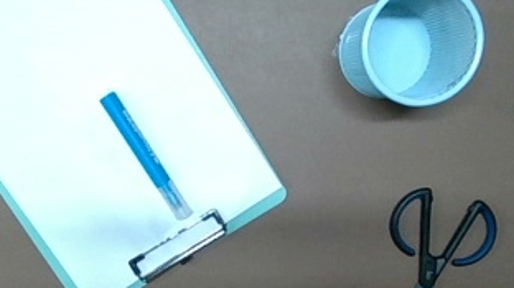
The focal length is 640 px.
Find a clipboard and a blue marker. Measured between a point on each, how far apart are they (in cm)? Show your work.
Clipboard: pixel (68, 20), depth ≈ 55.5 cm
Blue marker: pixel (112, 102), depth ≈ 55.3 cm
Gap across the image ≈ 8.3 cm
Depth gap = 55.5 - 55.3 = 0.2 cm
Straight-line distance = √(gap across the image² + depth gap²) = √(8.3² + 0.2²) = 8.3 cm
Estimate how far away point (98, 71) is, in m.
0.563
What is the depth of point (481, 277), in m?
0.596
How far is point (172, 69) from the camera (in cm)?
56.2
